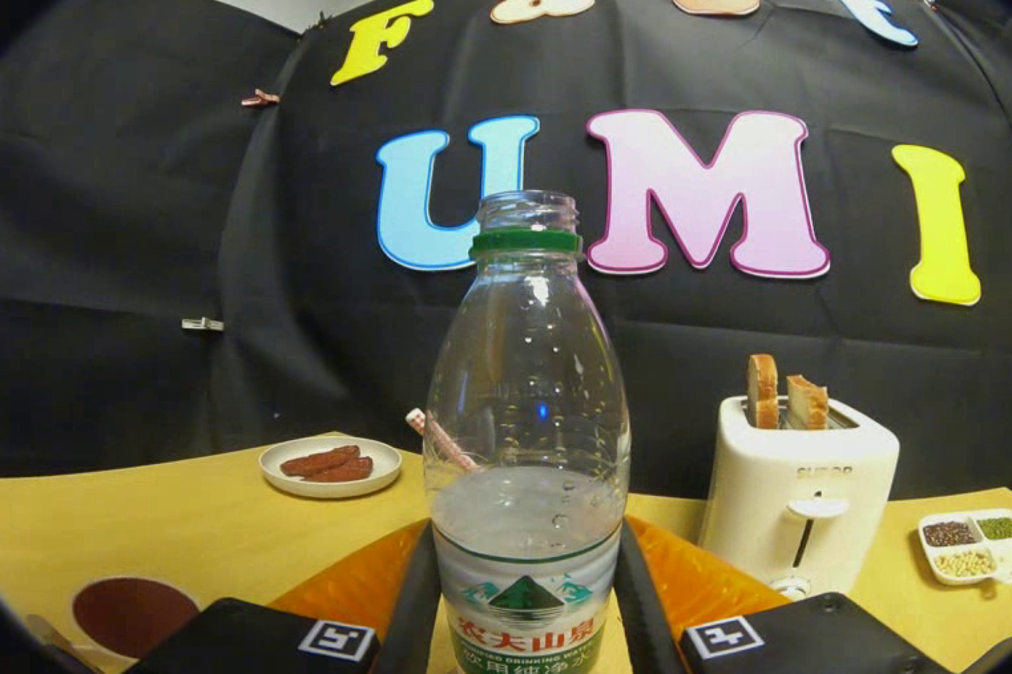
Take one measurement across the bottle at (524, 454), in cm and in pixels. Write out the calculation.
Physical span ≈ 5.4 cm
Endpoints: (423, 454), (629, 454)
Span in the image = 629 - 423 = 206 px
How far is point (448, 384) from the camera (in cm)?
10.7
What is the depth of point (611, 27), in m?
0.570
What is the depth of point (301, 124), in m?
0.847
